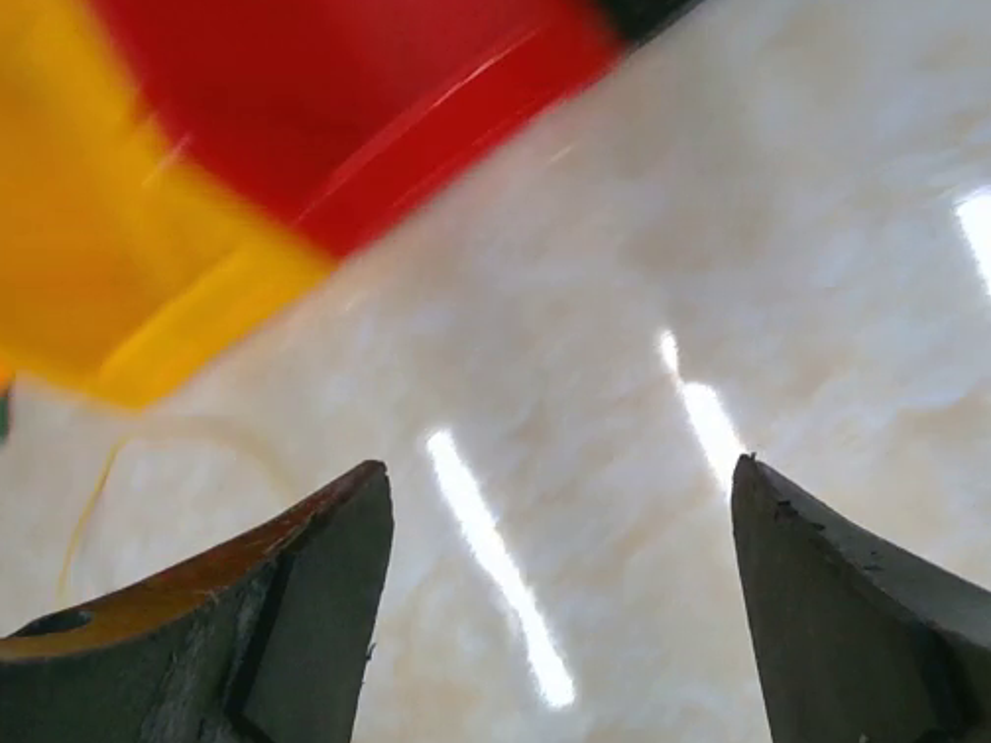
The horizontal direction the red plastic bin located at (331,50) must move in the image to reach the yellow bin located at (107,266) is left.
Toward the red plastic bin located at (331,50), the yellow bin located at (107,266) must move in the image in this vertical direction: up.
